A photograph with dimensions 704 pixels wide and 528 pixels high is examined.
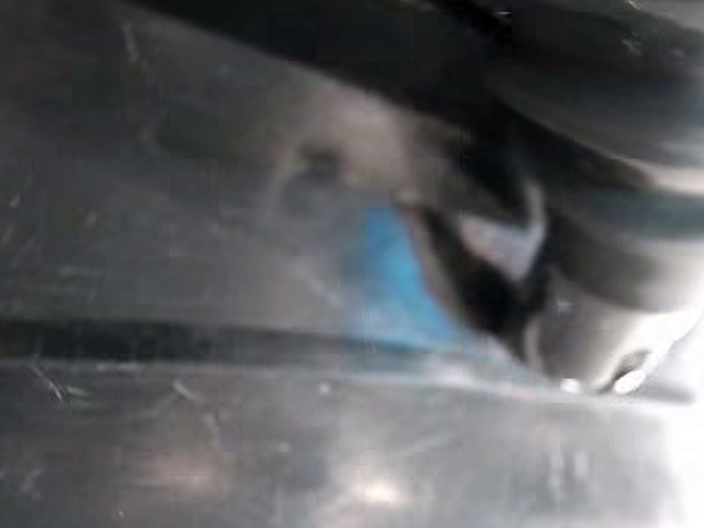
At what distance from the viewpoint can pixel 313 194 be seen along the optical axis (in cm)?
9.6

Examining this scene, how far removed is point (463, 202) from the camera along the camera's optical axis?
0.327 ft

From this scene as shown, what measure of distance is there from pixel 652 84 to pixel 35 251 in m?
0.106

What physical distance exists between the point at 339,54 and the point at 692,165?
6.2 cm

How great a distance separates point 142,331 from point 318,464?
0.190 ft

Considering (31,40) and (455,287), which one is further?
(455,287)

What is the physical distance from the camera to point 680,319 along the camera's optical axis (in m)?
0.082

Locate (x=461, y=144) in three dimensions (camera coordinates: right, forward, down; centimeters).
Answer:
(2.3, 9.5, -2.5)

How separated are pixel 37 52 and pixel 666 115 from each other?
10.0cm

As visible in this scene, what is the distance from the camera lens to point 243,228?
0.313 feet

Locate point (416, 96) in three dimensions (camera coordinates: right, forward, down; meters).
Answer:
(0.013, 0.091, -0.034)

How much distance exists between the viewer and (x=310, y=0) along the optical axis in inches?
3.34

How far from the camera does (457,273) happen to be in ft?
0.344

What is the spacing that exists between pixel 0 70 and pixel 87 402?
61 mm

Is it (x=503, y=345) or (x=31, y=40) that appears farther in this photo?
(x=503, y=345)

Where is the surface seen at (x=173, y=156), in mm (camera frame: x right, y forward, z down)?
(-34, 89, -21)

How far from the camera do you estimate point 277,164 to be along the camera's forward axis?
0.093 metres

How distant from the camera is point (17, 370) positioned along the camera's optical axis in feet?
0.295

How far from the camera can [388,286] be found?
104 mm

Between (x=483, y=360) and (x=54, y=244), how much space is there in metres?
0.094
